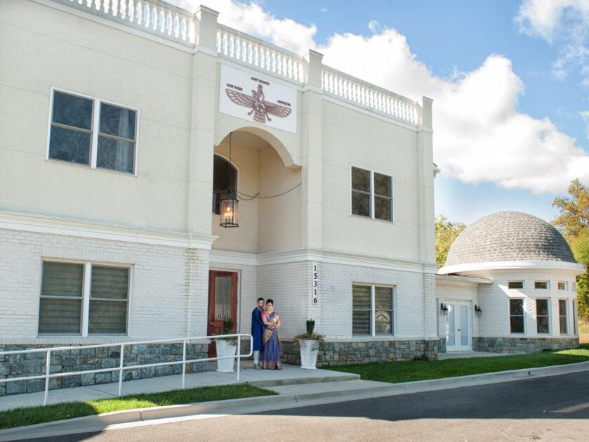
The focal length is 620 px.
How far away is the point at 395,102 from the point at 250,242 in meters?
6.85

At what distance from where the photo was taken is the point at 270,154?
18814mm

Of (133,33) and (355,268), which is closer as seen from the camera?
(133,33)

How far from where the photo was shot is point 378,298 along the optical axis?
19059 mm

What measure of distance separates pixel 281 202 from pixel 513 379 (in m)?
7.87

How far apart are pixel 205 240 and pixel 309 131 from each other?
4859 millimetres

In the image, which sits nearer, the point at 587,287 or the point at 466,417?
the point at 466,417

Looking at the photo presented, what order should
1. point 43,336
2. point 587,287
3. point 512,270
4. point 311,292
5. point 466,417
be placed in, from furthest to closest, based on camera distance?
point 587,287 > point 512,270 > point 311,292 > point 43,336 > point 466,417

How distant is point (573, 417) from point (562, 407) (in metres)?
0.92

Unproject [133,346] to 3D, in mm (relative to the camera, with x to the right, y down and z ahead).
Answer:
(-3493, 2730, 13303)

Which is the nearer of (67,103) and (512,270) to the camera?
(67,103)

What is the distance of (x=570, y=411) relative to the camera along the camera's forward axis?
35.1 feet

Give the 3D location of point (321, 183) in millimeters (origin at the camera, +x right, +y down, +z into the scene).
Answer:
(762, -1087, 17720)

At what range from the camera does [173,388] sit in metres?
11.7

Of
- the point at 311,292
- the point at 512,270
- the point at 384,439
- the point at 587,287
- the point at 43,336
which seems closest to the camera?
the point at 384,439

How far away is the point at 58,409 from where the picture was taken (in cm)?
961

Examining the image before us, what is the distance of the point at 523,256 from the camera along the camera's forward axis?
2560 centimetres

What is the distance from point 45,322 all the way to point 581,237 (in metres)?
43.9

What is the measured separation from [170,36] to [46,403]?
29.5 feet

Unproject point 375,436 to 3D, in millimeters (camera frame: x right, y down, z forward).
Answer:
(1126, 3000, 8657)

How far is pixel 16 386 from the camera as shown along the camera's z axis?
11.6 m

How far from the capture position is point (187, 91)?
49.8 ft

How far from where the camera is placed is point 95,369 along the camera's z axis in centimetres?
1195
